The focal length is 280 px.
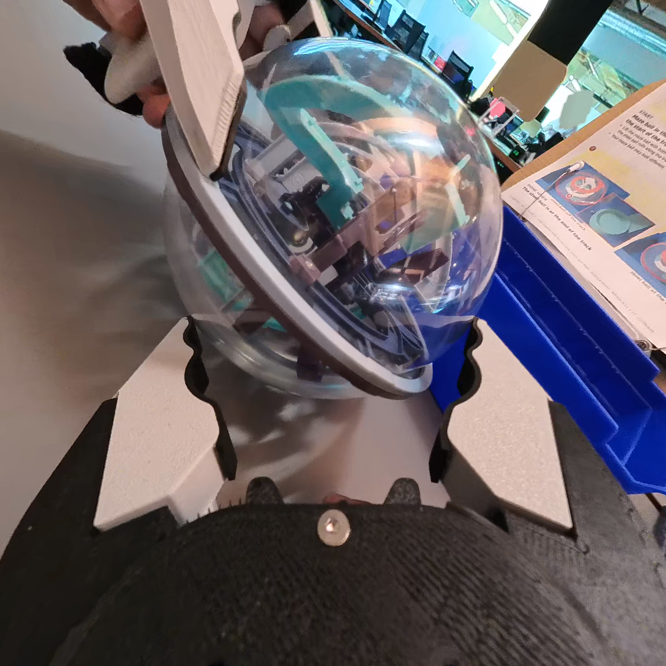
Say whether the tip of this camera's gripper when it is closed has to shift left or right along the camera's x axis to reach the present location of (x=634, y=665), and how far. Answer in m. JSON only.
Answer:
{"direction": "right", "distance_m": 0.042}

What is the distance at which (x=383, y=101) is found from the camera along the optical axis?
9.8 centimetres

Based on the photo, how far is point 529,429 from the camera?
0.072 meters

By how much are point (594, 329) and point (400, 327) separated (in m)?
0.330

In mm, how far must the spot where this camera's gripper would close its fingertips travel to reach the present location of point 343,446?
91

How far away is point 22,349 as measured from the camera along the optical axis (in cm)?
12.8

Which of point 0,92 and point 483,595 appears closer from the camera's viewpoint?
point 483,595

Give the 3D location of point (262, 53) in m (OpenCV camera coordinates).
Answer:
(-0.025, -0.100, 0.100)

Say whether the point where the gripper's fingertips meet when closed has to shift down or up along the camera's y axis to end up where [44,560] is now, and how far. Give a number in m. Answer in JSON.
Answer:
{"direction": "down", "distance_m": 0.054}

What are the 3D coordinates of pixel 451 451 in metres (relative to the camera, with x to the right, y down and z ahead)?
(0.028, 0.028, 0.067)

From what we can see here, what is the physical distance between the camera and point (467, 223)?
10.5 centimetres

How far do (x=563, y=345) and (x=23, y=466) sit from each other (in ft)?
1.455

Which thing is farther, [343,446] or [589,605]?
[343,446]

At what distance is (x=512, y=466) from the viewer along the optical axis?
0.209 feet

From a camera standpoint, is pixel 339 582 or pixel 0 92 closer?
pixel 339 582

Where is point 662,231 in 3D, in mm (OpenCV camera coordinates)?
(357, -110, 303)

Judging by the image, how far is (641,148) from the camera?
32.6cm

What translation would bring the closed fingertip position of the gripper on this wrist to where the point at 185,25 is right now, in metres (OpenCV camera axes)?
(-0.037, -0.062, -0.083)

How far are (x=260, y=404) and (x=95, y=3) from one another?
0.179m

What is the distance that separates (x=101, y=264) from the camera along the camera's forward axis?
0.548ft

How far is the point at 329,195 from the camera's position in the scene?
90mm

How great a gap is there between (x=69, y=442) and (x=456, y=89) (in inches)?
193.76

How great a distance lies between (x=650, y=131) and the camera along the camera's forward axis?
0.325 metres

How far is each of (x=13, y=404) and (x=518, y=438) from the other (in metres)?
0.185

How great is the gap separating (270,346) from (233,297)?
22 millimetres

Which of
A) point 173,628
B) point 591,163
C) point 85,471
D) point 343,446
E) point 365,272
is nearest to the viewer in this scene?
point 173,628

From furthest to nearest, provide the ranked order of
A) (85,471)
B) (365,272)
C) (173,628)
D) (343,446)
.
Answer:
(343,446) > (365,272) > (85,471) > (173,628)
